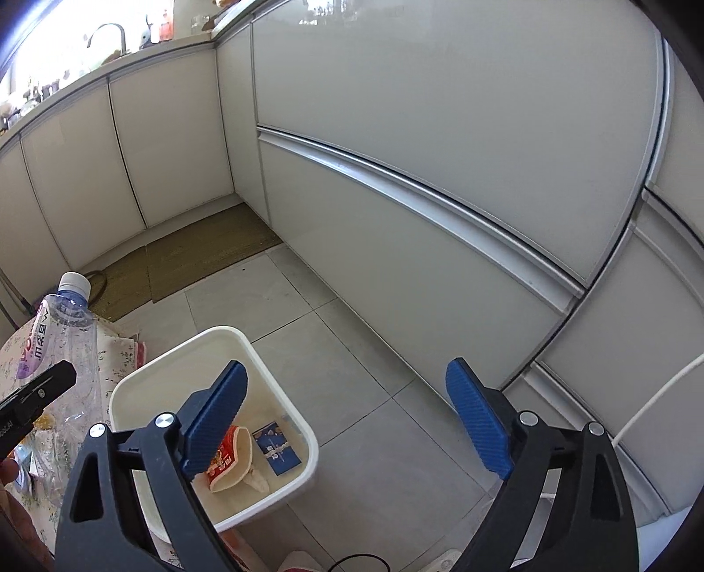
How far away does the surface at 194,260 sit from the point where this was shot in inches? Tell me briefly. Estimated at 32.6 inches.
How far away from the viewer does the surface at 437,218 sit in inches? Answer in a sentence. It's roughly 11.3 inches from the lens.
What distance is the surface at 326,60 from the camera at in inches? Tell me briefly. About 11.3 inches.
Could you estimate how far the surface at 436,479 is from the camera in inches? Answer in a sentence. The surface at 436,479 sits about 15.9 inches away.
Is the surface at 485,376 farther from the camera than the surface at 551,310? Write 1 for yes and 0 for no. 1
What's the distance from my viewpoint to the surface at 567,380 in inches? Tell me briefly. Depth: 8.2 inches.
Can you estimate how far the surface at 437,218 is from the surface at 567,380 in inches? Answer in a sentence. The distance is about 9.4 inches.
